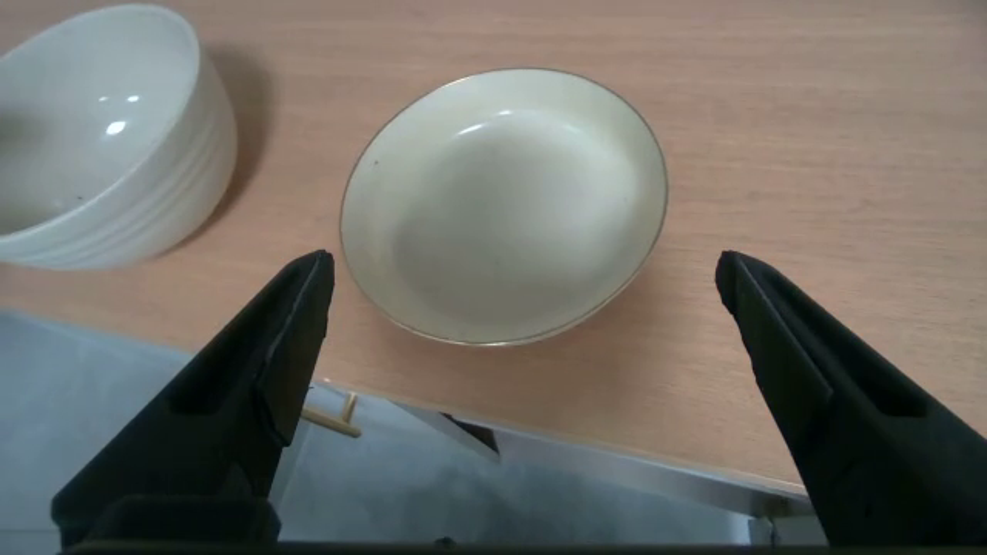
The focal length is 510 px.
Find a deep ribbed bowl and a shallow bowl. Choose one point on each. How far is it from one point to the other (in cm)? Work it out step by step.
Deep ribbed bowl: at (101, 139), depth ≈ 29.1 cm
Shallow bowl: at (501, 201), depth ≈ 25.3 cm
Offset across the image ≈ 23.5 cm
Depth offset = 29.1 - 25.3 = 3.8 cm
Straight-line distance = sqrt(offset across the image^2 + depth offset^2) = sqrt(23.5^2 + 3.8^2) = 23.8 cm
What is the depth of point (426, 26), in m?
0.332
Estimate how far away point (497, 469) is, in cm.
93.5
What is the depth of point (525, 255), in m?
0.237
